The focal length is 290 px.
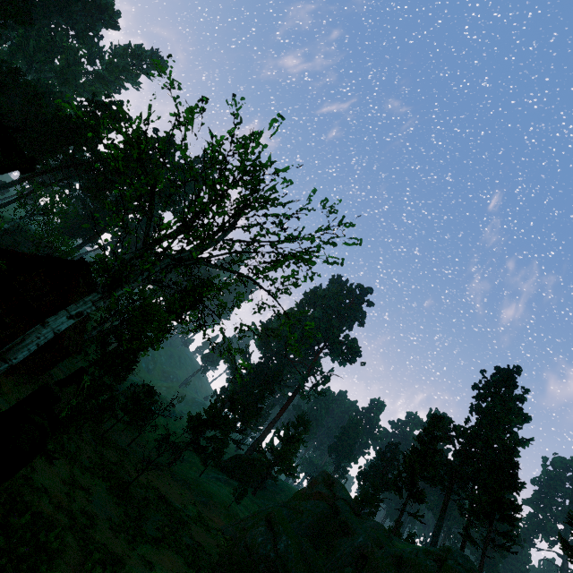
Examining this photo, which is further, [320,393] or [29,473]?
[320,393]

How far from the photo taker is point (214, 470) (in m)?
56.9

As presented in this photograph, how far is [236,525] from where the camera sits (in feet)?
91.2

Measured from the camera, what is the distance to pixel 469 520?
4425 centimetres

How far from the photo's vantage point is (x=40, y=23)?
75.6 m

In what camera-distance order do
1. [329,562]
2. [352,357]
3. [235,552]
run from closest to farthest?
[235,552], [329,562], [352,357]

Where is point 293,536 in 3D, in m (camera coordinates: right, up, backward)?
(0.50, -18.81, -21.53)

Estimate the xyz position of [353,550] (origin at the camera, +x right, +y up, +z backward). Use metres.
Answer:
(6.13, -24.24, -26.34)

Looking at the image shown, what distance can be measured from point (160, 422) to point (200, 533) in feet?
143

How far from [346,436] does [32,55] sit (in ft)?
416

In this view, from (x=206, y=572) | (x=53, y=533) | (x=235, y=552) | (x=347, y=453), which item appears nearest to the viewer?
(x=53, y=533)

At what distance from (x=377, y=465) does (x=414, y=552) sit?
135 ft

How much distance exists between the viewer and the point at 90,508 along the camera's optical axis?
593 inches

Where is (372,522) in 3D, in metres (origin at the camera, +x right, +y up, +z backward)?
(9.67, -26.40, -32.06)

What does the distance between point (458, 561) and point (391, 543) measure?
816 cm

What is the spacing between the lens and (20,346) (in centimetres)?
927

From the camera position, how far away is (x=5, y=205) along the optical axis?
58.5m

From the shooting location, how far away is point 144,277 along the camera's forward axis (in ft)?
38.6

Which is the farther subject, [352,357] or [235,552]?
[352,357]

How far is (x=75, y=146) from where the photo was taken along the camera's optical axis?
195 feet

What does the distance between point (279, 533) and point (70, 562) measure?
1538 cm

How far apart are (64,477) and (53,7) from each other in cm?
11328

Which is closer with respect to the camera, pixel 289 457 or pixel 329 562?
pixel 329 562
